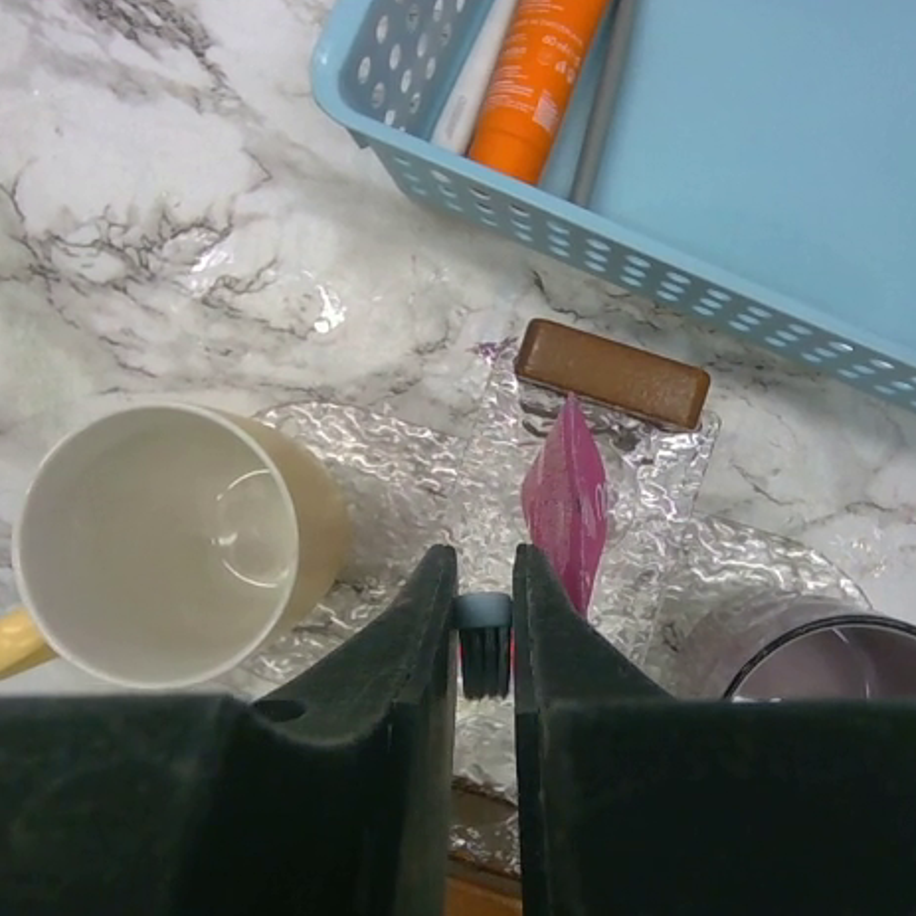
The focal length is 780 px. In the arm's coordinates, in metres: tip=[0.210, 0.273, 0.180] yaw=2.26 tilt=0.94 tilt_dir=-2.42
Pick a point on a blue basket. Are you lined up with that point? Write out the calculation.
Blue basket: pixel (889, 183)
Where the gripper would land if lowered straight down: (531, 544)
Gap right in the image ≈ 0.148 m
Gap up in the image ≈ 0.144 m
Image right, in the arm's axes = (cos(yaw), sin(yaw)) = (cos(2.26), sin(2.26)) = (-0.636, 0.772)
Image up, in the arm's axes = (-sin(yaw), cos(yaw)) = (-0.772, -0.636)
Move = gap right · image right + gap up · image up = 0.148 · (-0.636, 0.772) + 0.144 · (-0.772, -0.636) = (-0.205, 0.023) m
Target = tip + move = (0.210, 0.273) + (-0.205, 0.023) = (0.005, 0.296) m
Distance to move = √((-0.205)² + 0.023²) = 0.206 m
Lined up (within 0.02 m)? 0.206 ≥ 0.02, so no
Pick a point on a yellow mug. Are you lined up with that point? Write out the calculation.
Yellow mug: pixel (183, 531)
Where the gripper would land if lowered straight down: (531, 544)
Gap right in the image ≈ -0.130 m
Gap up in the image ≈ 0.007 m
Image right, in the arm's axes = (cos(yaw), sin(yaw)) = (cos(2.26), sin(2.26)) = (-0.636, 0.772)
Image up, in the arm's axes = (-sin(yaw), cos(yaw)) = (-0.772, -0.636)
Move = gap right · image right + gap up · image up = -0.130 · (-0.636, 0.772) + 0.007 · (-0.772, -0.636) = (0.077, -0.105) m
Target = tip + move = (0.210, 0.273) + (0.077, -0.105) = (0.287, 0.168) m
Distance to move = √(0.077² + (-0.105)²) = 0.130 m
Lined up (within 0.02 m)? 0.130 ≥ 0.02, so no
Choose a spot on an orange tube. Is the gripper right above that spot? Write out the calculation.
Orange tube: pixel (554, 20)
Where the gripper would land if lowered straight down: (531, 544)
Gap right in the image ≈ 0.014 m
Gap up in the image ≈ 0.198 m
Image right, in the arm's axes = (cos(yaw), sin(yaw)) = (cos(2.26), sin(2.26)) = (-0.636, 0.772)
Image up, in the arm's axes = (-sin(yaw), cos(yaw)) = (-0.772, -0.636)
Move = gap right · image right + gap up · image up = 0.014 · (-0.636, 0.772) + 0.198 · (-0.772, -0.636) = (-0.162, -0.115) m
Target = tip + move = (0.210, 0.273) + (-0.162, -0.115) = (0.048, 0.158) m
Distance to move = √((-0.162)² + (-0.115)²) = 0.199 m
Lined up (within 0.02 m)? 0.199 ≥ 0.02, so no
